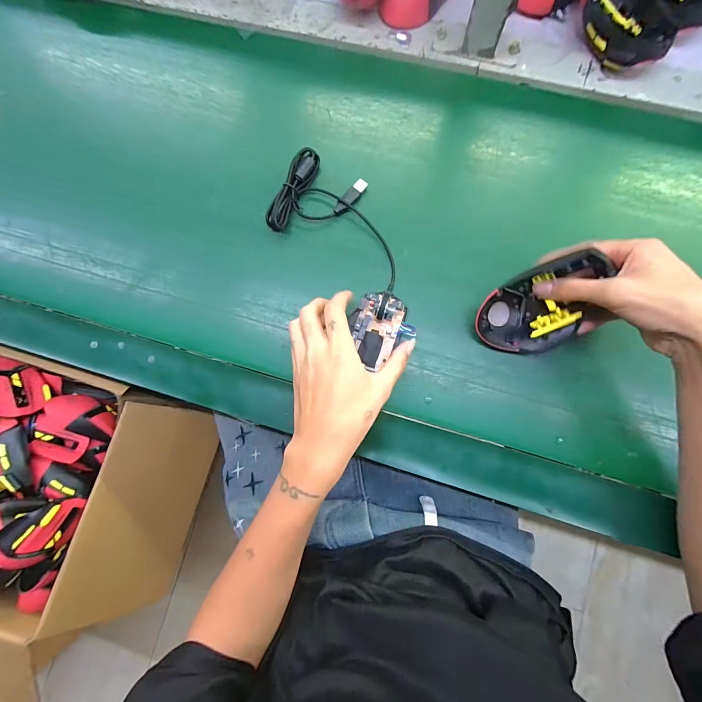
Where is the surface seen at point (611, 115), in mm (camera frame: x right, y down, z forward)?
(289, -261, 367)

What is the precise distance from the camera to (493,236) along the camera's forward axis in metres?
0.371

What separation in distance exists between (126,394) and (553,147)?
649mm

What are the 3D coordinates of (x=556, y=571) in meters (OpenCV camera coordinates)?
(0.609, 0.653, 0.978)

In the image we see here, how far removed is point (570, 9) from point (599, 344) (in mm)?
387

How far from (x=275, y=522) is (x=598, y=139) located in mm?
511

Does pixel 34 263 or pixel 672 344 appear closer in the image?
pixel 672 344

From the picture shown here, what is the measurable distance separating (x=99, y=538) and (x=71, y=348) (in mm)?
310

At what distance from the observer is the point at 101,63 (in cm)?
40.6

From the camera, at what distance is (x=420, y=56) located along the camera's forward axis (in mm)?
387

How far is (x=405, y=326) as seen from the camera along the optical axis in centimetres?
34.7

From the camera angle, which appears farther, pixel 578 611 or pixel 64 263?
pixel 578 611

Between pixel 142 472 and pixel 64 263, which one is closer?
pixel 64 263

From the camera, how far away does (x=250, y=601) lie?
27.5 centimetres

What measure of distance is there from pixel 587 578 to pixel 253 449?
1.116 meters

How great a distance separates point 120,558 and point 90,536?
0.214 feet

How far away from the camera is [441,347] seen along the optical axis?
1.159 feet

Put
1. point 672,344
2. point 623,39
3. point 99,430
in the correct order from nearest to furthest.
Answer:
point 672,344 < point 623,39 < point 99,430

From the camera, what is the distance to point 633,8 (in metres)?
0.357

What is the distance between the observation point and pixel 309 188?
0.370 metres

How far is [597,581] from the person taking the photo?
967 mm

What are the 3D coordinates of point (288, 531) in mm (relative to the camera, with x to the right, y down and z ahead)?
(-50, 146, 268)

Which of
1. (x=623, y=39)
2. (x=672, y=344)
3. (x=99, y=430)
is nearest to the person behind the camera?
(x=672, y=344)
